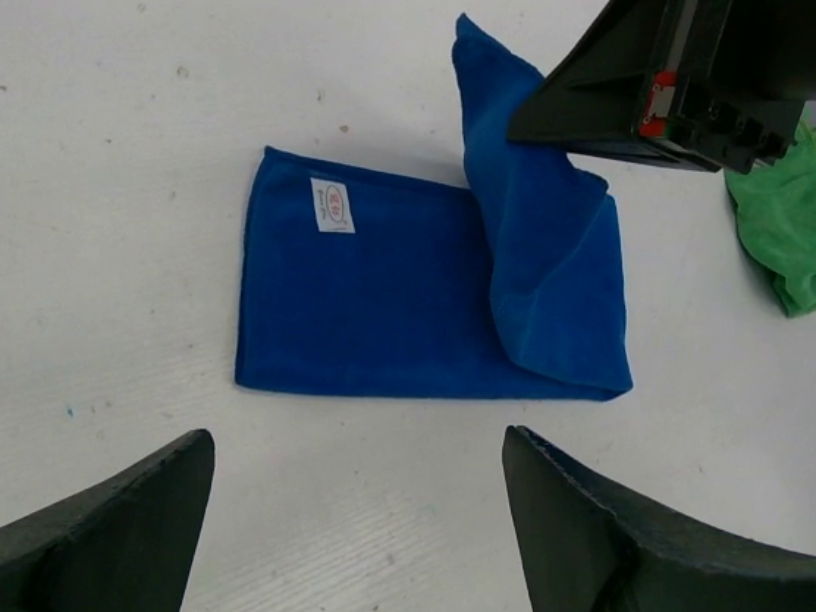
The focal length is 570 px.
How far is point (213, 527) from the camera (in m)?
0.310
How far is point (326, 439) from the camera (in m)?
0.346
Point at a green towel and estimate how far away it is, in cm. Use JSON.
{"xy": [794, 203], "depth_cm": 55.7}
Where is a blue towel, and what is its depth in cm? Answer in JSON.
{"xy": [389, 285], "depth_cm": 37.6}
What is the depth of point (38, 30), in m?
0.322
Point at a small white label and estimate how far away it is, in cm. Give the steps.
Position in the image: (330, 197)
Edges: (328, 181), (336, 232)
Span in pixels = sqrt((336 - 328)**2 + (232 - 181)**2) = 52 px
Real span ~ 3.5 cm
Distance from the camera = focal length * real span / span in pixels = 570 * 3.5 / 52 = 38.4 cm
